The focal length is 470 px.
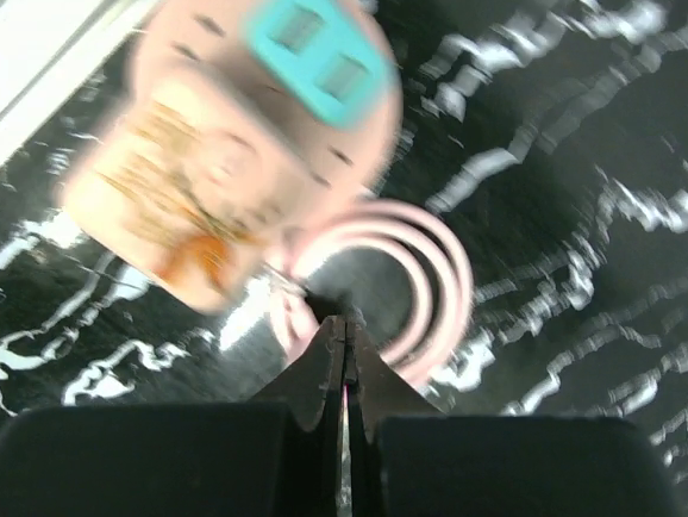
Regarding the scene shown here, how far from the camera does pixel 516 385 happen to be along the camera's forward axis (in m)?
0.279

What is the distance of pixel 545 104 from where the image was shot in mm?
223

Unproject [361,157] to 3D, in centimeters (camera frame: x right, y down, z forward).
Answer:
(0.7, -4.1, 19.1)

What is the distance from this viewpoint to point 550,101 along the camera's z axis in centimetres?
22.3

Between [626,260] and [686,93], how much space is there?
90 mm

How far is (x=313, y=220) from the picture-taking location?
7.77 inches

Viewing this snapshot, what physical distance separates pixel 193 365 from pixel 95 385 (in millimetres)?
52

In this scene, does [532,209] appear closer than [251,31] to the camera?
No

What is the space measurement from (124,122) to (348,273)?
13.9 cm

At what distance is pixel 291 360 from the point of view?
0.227 m

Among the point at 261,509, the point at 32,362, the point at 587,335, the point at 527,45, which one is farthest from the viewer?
the point at 587,335

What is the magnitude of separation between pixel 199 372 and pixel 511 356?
0.178 meters

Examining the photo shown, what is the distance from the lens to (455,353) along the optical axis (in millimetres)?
265

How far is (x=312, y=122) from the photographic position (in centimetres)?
18.3

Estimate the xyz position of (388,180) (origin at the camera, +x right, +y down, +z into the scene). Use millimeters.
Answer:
(22, -38, 226)

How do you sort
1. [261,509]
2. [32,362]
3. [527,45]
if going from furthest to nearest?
[32,362]
[527,45]
[261,509]

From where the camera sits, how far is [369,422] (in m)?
0.069

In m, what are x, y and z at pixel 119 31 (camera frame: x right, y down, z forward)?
(-0.091, -0.092, 0.192)

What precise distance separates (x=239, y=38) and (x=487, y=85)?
115 millimetres

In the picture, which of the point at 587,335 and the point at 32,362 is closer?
the point at 32,362

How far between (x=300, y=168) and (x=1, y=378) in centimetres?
20.9

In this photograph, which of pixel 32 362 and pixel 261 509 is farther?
pixel 32 362

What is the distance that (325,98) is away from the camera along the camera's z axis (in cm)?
14.0
